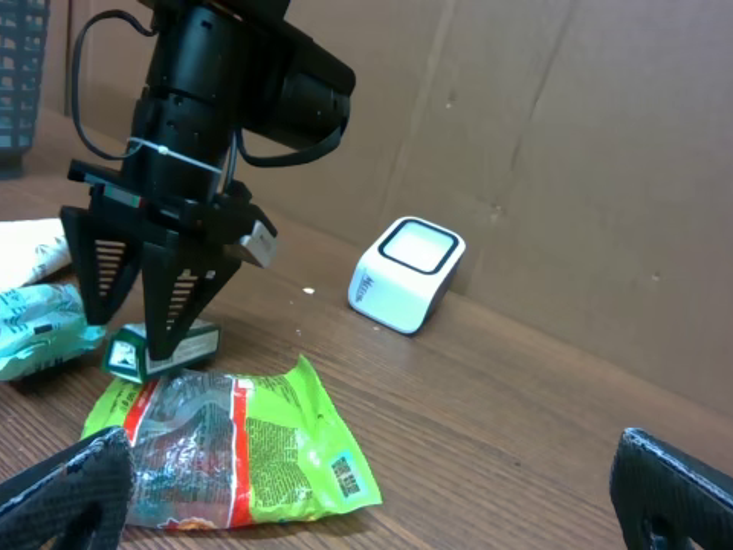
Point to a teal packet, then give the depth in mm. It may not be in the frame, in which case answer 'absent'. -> 25,324, 315 millimetres
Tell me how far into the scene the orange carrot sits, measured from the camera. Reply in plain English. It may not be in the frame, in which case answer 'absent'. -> absent
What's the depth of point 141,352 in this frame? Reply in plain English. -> The distance from the camera to point 141,352 is 309 millimetres.
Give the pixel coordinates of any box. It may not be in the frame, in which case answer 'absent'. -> 138,355
